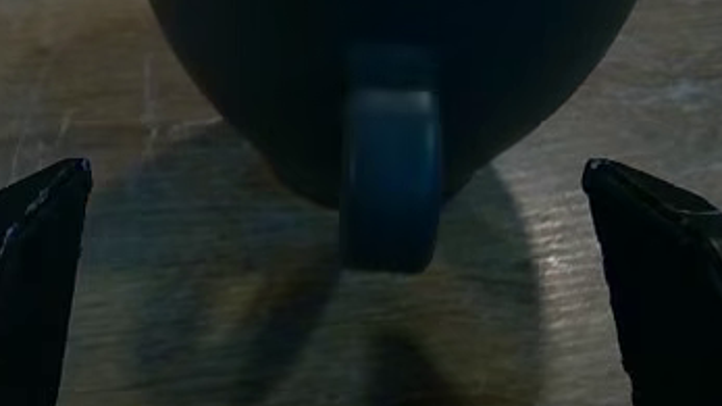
### Suppose a haze effect is added that grows stronger toward the bottom of the picture; which of the handle or the dark mug looks hazier?
Options: the handle | the dark mug
the handle

### In image coordinates where y increases downward, which object has the smaller y value: the handle or the dark mug?
Options: the dark mug | the handle
the dark mug

